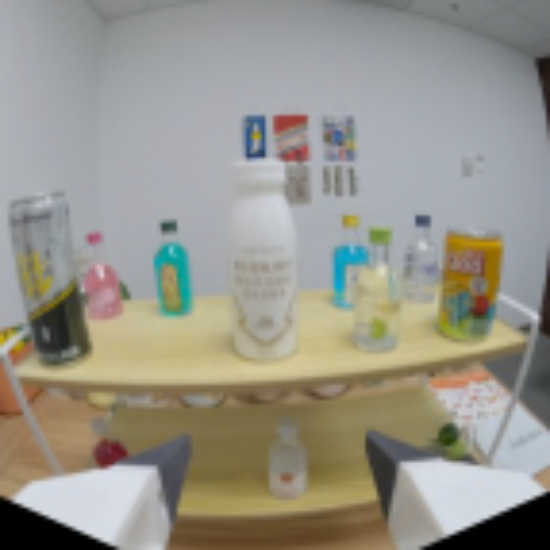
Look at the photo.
> Which sits further from the lens, pixel (313, 367) or pixel (101, 305)?
pixel (101, 305)
> Which sits further from the lens, pixel (328, 36) or pixel (109, 344)?
pixel (328, 36)
> Which sits further from the lens, pixel (401, 490) or pixel (159, 236)?
pixel (159, 236)
> Less than 300 cm between the lens and pixel (155, 63)?
Yes
> how far pixel (159, 236) from pixel (401, 490)
Report lengths in centimeters. Just the number.
211.6
> How far is it from pixel (101, 305) over to pixel (313, 367)? Report lengths in centimeters. Just the number.
24.4
> How long would a straight line from pixel (109, 344) to pixel (328, 36) be? Report lengths in centimeters. Just the number.
228.0
